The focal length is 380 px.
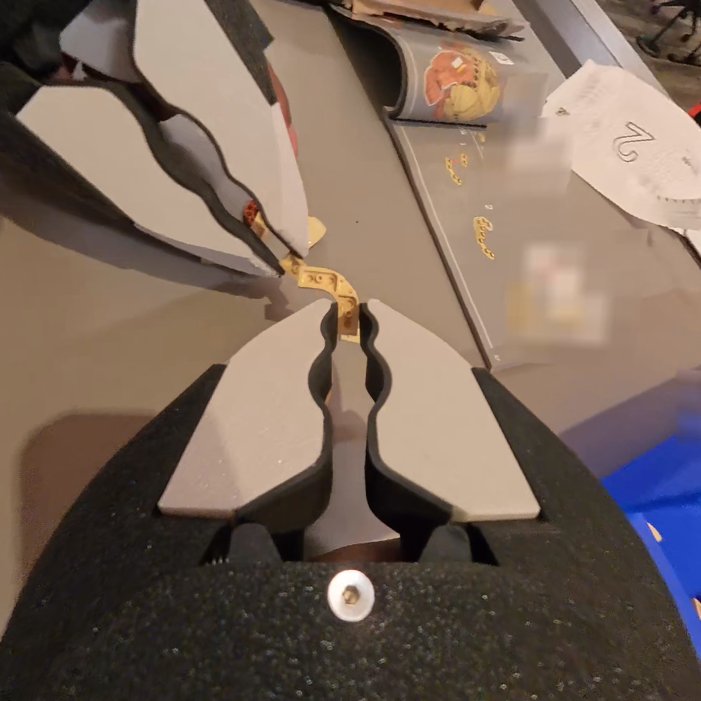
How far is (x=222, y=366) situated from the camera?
0.312 ft

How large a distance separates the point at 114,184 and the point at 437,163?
0.20m

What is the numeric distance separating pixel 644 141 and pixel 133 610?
481 mm

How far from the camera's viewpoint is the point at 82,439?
0.460 feet

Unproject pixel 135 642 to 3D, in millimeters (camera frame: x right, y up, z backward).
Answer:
(-25, -34, -47)

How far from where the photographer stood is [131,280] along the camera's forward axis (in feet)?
0.54

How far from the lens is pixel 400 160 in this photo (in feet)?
0.83

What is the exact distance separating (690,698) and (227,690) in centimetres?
5.4

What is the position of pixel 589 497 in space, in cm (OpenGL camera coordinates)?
(4.1, -2.5, -6.8)

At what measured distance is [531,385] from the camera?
219 mm

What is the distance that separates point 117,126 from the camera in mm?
114

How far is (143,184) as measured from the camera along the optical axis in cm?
12.4

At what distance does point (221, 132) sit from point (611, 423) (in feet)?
0.82

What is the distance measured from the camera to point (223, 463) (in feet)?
0.24

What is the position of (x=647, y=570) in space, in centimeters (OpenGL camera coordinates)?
(4.4, -3.2, -5.8)

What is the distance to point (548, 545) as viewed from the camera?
61 millimetres
